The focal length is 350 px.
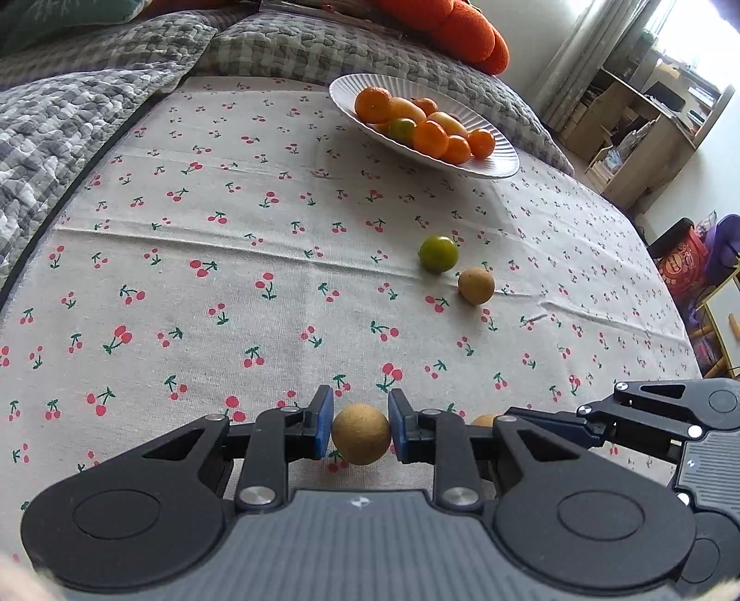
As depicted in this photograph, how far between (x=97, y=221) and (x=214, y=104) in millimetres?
196

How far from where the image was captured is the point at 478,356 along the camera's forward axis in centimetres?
21.5

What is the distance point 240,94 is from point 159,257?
0.808 ft

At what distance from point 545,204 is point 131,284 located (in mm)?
451

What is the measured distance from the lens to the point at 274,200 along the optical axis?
0.779ft

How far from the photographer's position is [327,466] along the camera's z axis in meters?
0.152

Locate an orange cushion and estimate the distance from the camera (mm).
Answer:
(462,33), 399 mm

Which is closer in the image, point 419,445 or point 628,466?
point 419,445

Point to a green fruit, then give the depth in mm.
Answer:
[438, 254], 230 mm

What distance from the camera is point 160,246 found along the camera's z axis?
19.0 centimetres

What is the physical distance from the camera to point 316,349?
185 mm

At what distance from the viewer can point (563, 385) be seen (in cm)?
22.2

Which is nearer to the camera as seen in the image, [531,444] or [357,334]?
[531,444]

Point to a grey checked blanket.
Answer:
(93,115)

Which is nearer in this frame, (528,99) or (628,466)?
(628,466)

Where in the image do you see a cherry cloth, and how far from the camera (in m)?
(231,277), 0.194 m

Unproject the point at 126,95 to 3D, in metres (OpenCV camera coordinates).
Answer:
(-0.215, -0.204, 0.213)

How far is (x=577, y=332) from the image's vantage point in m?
0.265

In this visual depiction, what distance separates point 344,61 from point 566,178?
38.8cm

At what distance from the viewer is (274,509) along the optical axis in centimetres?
5.7

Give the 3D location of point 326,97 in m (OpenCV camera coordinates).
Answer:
(-0.038, -0.259, 0.347)

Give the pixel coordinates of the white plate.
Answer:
(501, 159)
